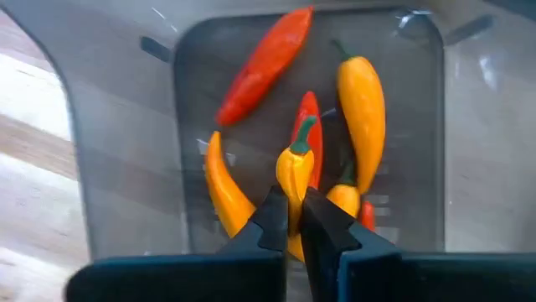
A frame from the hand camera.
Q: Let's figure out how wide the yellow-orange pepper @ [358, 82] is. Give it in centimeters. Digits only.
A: 1.5
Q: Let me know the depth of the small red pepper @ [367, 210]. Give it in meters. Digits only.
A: 0.121
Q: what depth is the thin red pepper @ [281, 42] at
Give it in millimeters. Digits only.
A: 109
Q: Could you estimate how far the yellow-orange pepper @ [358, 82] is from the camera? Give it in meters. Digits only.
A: 0.109
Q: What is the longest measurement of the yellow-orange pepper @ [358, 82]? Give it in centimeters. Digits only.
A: 4.8
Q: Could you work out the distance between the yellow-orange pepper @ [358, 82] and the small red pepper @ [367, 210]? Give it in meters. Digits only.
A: 0.056
